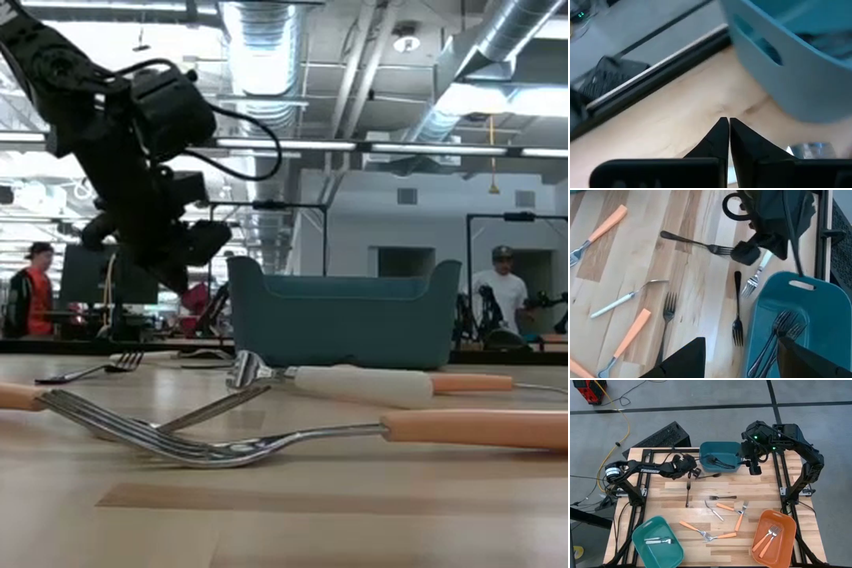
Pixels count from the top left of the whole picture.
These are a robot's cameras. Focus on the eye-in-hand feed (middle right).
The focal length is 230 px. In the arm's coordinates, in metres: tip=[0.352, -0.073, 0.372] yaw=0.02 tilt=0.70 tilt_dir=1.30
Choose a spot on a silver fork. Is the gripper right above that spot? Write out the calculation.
Silver fork: at (754, 278)
Spot straight below the gripper: (683, 372)
Error right in the image: about 0.154 m
Error up in the image: about 0.216 m
Image right, in the arm's axes = (cos(yaw), sin(yaw)) = (cos(0.02), sin(0.02)) = (1.000, 0.020)
Image up, in the arm's axes = (-sin(yaw), cos(yaw)) = (-0.020, 1.000)
Move = error right * image right + error up * image up = 0.154 * (1.000, 0.020) + 0.216 * (-0.020, 1.000) = (0.150, 0.219) m
Target = tip + move = (0.352, -0.073) + (0.150, 0.219) = (0.502, 0.146) m
Length of the move = sqrt(0.150^2 + 0.219^2) = 0.265 m
Lined up (within 0.02 m)? 0.265 >= 0.02, so no
